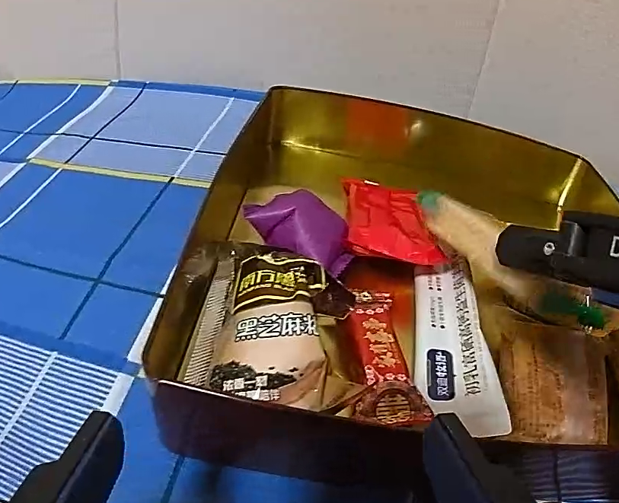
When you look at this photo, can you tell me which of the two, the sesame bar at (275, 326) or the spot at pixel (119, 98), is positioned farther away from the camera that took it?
The spot at pixel (119, 98) is more distant.
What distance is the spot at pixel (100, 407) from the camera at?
Depth: 18.1 centimeters.
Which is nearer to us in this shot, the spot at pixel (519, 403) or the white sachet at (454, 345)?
It's the spot at pixel (519, 403).
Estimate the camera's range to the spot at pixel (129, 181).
It's 31.8 centimeters away.
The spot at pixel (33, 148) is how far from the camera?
It's 34.5 centimeters away.
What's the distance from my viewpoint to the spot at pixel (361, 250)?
Around 25.8 centimeters.
